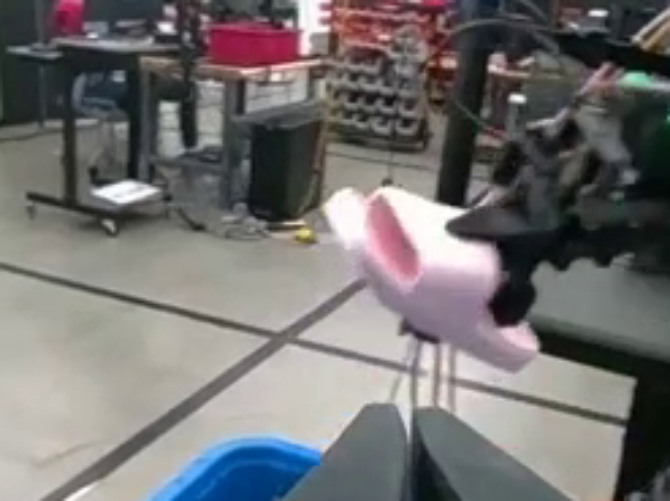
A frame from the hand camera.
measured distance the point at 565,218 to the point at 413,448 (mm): 558
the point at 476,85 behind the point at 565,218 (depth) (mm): 541
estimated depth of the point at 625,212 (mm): 641
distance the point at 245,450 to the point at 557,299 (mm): 651
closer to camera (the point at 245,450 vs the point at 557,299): point at 245,450
